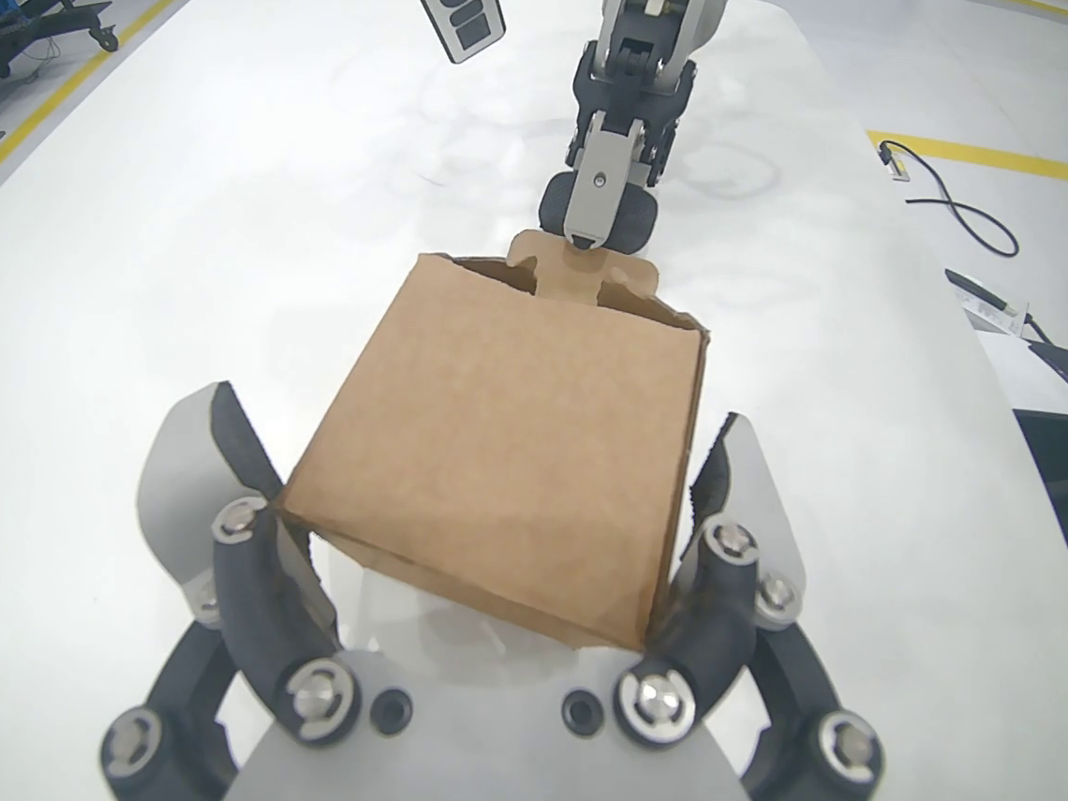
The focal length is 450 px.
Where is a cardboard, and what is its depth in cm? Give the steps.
Location: (497, 455)
Endpoints: (359, 358), (683, 481)
Span in the image = √((683 - 359)² + (481 - 358)²) = 347 px
Actual span ≈ 8.0 cm
Depth = focal length × actual span / span in the image = 450 × 8.0 / 347 = 10.4 cm
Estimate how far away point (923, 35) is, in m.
1.65
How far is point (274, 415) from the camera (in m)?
0.19
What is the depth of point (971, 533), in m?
0.17
